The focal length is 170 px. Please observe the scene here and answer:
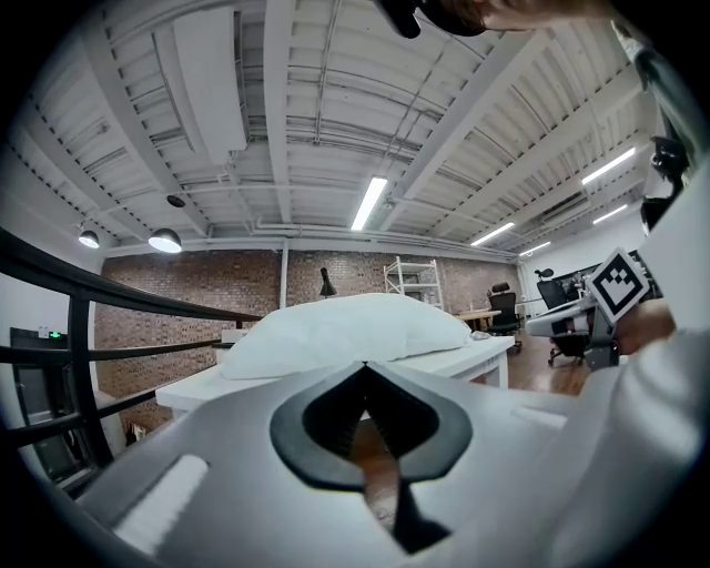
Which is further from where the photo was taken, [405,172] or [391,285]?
[391,285]

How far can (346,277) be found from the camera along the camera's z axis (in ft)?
11.450

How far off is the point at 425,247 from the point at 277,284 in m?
3.642

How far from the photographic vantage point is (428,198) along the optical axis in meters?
2.935

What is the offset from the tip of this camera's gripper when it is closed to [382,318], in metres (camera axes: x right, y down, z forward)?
(0.041, 0.037, 0.275)

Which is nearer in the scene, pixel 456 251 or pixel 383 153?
pixel 383 153

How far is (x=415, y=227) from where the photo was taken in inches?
157.69

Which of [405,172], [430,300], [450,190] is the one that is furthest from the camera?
[430,300]

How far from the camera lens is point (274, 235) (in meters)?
3.196

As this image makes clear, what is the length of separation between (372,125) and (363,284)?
276.0 centimetres

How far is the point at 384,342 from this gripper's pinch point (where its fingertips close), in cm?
26.1

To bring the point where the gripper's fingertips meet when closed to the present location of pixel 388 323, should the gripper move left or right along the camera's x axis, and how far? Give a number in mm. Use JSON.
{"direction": "right", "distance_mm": 56}

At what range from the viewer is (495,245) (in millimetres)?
4486

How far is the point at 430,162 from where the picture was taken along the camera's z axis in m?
1.789

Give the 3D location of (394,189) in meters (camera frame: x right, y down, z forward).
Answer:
(0.569, -1.569, 2.663)

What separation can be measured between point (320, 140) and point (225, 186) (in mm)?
1369

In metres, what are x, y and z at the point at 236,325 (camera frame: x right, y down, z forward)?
(-1.178, 0.431, 1.357)

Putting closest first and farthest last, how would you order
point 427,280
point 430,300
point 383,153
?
point 383,153 < point 430,300 < point 427,280

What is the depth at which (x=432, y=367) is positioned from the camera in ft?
0.921

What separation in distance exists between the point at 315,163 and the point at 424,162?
4.881ft

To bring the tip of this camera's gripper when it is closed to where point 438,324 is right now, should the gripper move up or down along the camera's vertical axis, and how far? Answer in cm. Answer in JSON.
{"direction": "down", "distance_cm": 5.9}

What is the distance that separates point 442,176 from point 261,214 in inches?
129.56

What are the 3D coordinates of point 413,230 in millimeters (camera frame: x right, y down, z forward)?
(1321, -1276, 4089)

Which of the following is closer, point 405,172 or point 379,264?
point 405,172

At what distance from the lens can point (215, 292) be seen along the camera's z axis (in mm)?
2678

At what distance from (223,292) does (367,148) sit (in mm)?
3491

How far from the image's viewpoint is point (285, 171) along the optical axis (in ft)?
6.259
